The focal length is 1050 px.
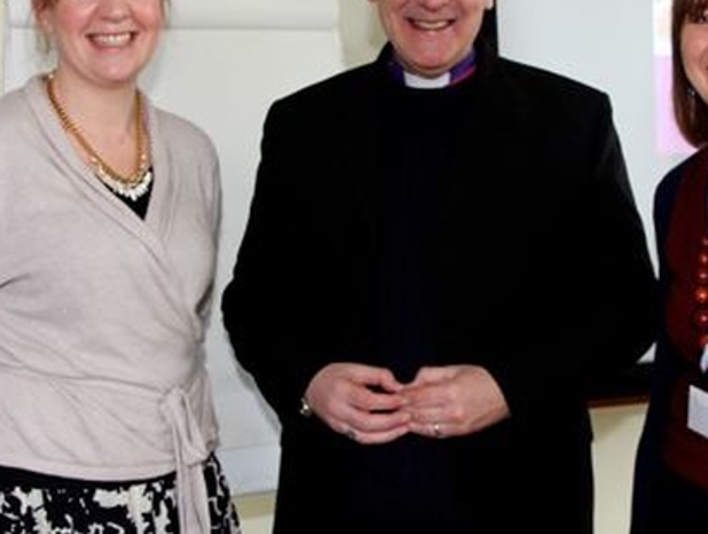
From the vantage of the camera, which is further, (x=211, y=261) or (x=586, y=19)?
(x=586, y=19)

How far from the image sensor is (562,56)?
207 centimetres

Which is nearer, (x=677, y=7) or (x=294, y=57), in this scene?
(x=677, y=7)

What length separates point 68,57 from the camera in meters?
1.41

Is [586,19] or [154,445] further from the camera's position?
[586,19]

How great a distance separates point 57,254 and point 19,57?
68cm

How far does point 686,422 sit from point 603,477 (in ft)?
3.89

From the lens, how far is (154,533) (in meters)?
1.42

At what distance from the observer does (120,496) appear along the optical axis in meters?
1.40

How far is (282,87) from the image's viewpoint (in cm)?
202

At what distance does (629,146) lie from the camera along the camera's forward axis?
7.05 ft

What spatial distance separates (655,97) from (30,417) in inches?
54.7

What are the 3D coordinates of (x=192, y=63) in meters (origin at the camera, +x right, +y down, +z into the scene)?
(-0.30, -0.38, 1.98)

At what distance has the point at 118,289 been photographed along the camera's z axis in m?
1.38

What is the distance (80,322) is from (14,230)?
0.46 ft

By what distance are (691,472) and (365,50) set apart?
4.32 ft

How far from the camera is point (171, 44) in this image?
1.98 m

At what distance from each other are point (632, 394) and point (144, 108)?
1388 mm

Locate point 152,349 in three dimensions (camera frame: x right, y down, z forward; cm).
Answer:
(-27, 11, 142)

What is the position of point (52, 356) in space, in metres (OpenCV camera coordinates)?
(-0.39, 0.11, 1.38)

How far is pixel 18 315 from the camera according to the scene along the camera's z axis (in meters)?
1.38
